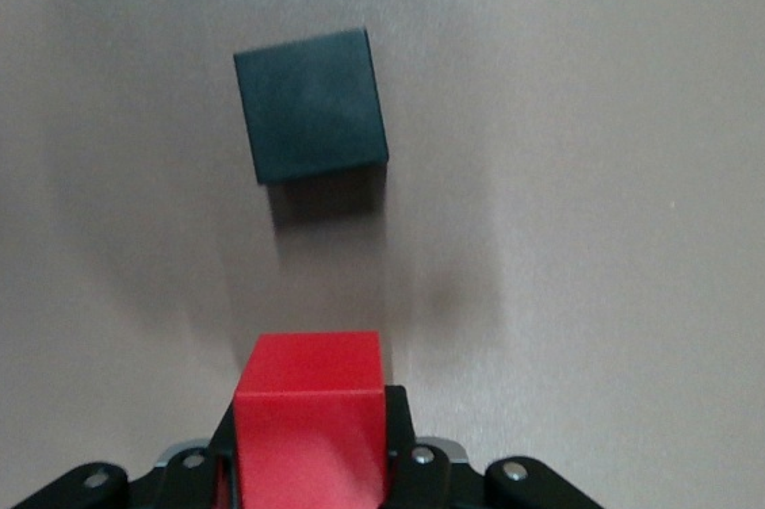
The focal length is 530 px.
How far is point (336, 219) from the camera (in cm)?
17.2
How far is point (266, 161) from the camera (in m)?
0.130
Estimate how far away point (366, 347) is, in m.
0.144
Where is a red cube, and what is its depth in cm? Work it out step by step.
Location: (308, 404)
Endpoints: (236, 429), (385, 426)
Span in pixels = √((385 - 236)² + (429 - 426)²) = 149 px
Actual span ≈ 3.4 cm
Distance from the camera = focal length × actual span / span in pixels = 530 × 3.4 / 149 = 12.1 cm
